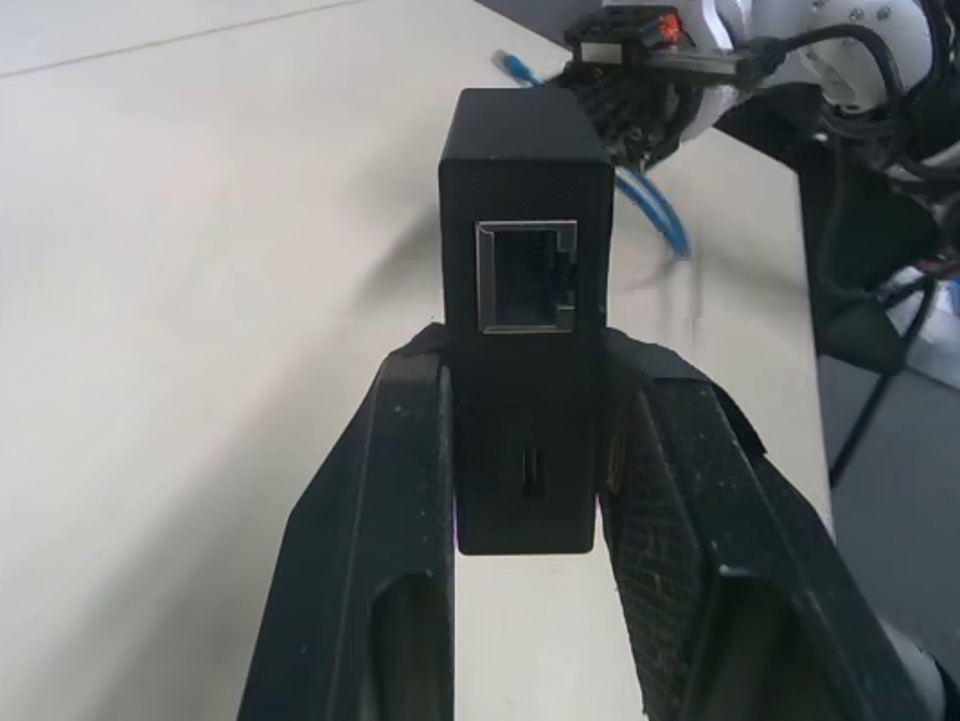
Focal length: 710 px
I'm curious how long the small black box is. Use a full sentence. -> At full length, the small black box measures close to 6.6 centimetres.
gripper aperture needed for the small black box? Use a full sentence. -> In reality, the small black box is 1.9 centimetres wide.
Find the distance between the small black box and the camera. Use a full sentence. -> From the viewpoint of this photo, the small black box is 8.1 centimetres away.
